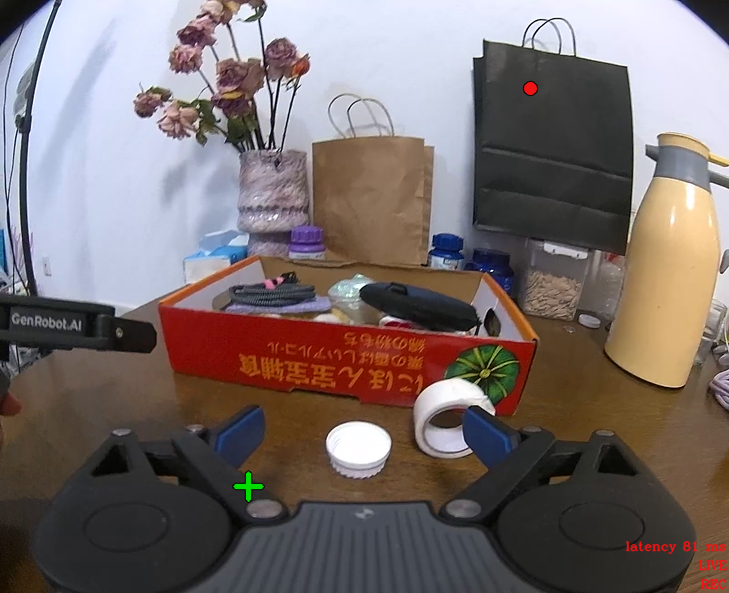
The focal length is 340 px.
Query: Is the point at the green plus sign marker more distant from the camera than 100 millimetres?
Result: No.
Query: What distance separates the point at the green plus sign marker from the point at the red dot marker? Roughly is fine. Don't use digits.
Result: Five hundred seventy-five millimetres.
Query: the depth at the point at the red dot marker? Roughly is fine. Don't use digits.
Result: Three hundred seventy-three millimetres.
